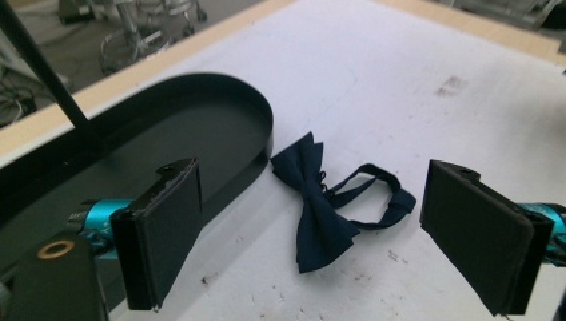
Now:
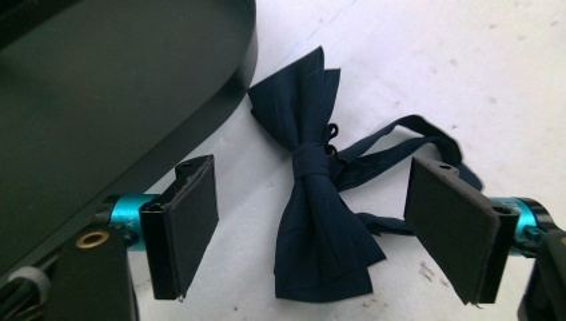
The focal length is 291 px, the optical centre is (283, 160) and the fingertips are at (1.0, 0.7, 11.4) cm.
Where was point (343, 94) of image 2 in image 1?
[327, 158]
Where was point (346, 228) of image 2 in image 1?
[337, 221]
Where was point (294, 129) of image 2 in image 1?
[300, 174]
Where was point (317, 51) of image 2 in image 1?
[308, 134]
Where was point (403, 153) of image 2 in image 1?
[365, 186]
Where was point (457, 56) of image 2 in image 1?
[392, 134]
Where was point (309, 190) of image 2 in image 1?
[312, 204]
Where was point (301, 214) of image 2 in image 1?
[309, 220]
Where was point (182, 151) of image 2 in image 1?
[229, 198]
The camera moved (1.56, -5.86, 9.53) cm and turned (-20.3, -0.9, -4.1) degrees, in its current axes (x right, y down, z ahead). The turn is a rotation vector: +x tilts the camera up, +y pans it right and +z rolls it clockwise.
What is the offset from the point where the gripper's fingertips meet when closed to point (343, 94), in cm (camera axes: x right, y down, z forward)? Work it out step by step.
Match in image 1: (327, 158)
Lens distortion: small
Without the rotation = (327, 158) rotated by (20.3, 0.9, 4.1) degrees = (339, 54)
Parallax in y = 54 - 94 = -40 px
Pixels from centre = 54 - 160 = -106 px
Depth = (focal length * move down - pixels from centre * move ahead) / parallax = (291 * (-5.86) - (-106) * 9.53) / (-40) = (-1705.26 - (-1010.18)) / (-40) = -695.08 / (-40) = 17.4 cm
Right of the camera = (x - centre x) * depth / focal length = (343 - 283) * 17.4 / 291 = 3.6 cm
Down from the camera = (y - centre y) * depth / focal length = (94 - 160) * 17.4 / 291 = -3.9 cm
From the fingertips = (right, down, depth) - fingertips = (3.6, -3.9, 17.4) - (1.0, 0.7, 11.4) = (2.6, -4.6, 6.0) cm
Between the fingers? no
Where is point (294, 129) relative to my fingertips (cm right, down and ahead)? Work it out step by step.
Match in image 1: (300, 174)
Lens distortion: small
Without the rotation = (300, 174) rotated by (20.3, 0.9, 4.1) degrees = (308, 69)
Parallax in y = 69 - 129 = -60 px
Pixels from centre = 69 - 160 = -91 px
Depth = (focal length * move down - pixels from centre * move ahead) / parallax = (291 * (-5.86) - (-91) * 9.53) / (-60) = (-1705.26 - (-867.23)) / (-60) = -838.03 / (-60) = 14.0 cm
Right of the camera = (x - centre x) * depth / focal length = (294 - 283) * 14.0 / 291 = 0.5 cm
Down from the camera = (y - centre y) * depth / focal length = (129 - 160) * 14.0 / 291 = -1.5 cm
From the fingertips = (right, down, depth) - fingertips = (0.5, -1.5, 14.0) - (1.0, 0.7, 11.4) = (-0.5, -2.2, 2.6) cm
Between the fingers? no
